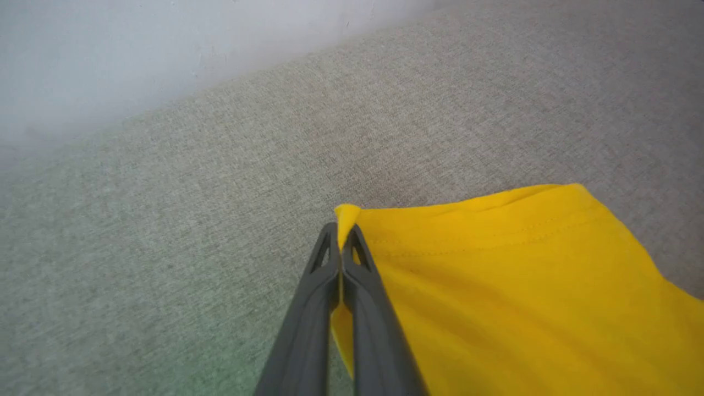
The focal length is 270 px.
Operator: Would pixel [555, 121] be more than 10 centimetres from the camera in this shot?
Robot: yes
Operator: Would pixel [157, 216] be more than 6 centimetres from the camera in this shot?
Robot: yes
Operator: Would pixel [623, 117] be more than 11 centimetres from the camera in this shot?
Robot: yes
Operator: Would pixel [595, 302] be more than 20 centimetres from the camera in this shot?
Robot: no
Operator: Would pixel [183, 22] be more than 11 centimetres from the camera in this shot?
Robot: yes
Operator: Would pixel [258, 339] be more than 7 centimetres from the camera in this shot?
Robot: yes
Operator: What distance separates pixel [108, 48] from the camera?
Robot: The depth is 20.6 centimetres.
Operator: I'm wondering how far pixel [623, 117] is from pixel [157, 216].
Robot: That's roughly 28.4 centimetres.
